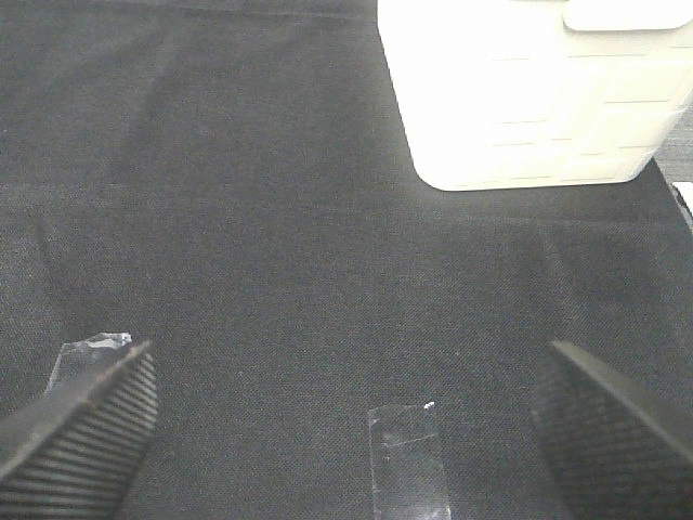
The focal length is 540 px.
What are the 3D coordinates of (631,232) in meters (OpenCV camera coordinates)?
(0.242, -0.008, 0.464)

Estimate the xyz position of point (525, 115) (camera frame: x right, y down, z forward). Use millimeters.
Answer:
(133, -94, 406)

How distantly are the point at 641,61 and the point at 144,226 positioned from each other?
38.3 centimetres

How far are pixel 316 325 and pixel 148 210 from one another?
176 mm

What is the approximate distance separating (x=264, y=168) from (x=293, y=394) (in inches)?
8.66

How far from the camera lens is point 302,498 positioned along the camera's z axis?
1.015ft

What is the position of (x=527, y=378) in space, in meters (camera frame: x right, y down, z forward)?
(0.122, 0.092, 0.367)

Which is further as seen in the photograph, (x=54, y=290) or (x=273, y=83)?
(x=273, y=83)

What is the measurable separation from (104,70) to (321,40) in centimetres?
24.0

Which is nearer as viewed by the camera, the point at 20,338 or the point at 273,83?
the point at 20,338

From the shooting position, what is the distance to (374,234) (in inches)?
17.50

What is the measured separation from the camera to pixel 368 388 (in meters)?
0.355

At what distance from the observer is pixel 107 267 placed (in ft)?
1.334

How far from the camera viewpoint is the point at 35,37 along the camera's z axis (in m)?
0.606

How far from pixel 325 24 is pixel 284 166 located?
0.259 m

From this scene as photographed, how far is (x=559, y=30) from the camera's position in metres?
0.344

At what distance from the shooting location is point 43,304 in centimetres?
38.2

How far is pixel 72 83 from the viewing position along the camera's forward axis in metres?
0.554

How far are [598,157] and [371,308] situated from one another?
23.3 centimetres

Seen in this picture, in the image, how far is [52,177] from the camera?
1.524ft

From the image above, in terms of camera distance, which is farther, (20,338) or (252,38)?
(252,38)
